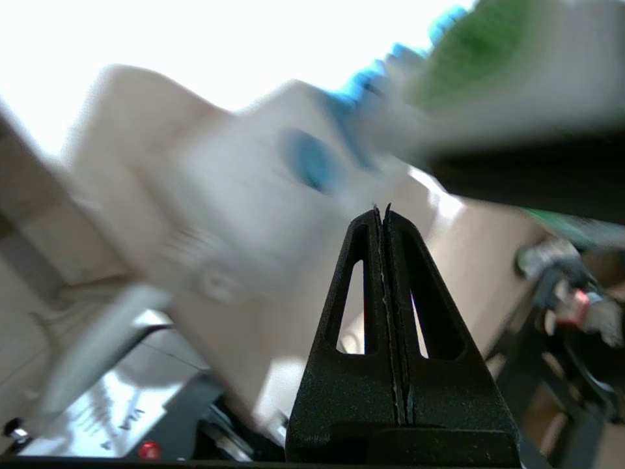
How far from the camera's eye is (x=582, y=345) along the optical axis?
0.378m

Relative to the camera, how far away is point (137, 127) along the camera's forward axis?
0.478 feet

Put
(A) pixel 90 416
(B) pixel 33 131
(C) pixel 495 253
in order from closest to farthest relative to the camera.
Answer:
1. (B) pixel 33 131
2. (A) pixel 90 416
3. (C) pixel 495 253

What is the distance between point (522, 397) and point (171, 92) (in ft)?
1.244

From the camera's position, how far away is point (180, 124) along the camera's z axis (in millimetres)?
151

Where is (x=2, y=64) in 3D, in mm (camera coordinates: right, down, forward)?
(-92, -51, 133)

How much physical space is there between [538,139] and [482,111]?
17 millimetres

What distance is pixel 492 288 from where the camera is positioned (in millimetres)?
1339

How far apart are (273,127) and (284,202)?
0.086ft

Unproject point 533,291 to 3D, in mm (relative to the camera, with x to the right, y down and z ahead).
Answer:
(227, 59, 418)

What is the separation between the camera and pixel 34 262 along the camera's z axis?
30.73 inches

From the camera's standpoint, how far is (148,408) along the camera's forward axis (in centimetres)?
61.1

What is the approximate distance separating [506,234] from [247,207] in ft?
4.727

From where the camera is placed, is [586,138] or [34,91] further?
[34,91]

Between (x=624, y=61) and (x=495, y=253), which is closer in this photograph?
(x=624, y=61)

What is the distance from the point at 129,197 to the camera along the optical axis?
143 millimetres

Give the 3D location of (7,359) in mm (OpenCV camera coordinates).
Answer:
(-504, 208, 731)

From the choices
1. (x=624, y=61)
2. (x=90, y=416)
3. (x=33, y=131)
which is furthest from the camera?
(x=90, y=416)

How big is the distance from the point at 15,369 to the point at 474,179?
0.860m

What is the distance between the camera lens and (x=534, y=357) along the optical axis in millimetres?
385

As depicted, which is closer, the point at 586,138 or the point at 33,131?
the point at 586,138

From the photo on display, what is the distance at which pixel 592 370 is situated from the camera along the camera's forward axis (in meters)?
0.375

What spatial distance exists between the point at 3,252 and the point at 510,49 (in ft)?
2.886
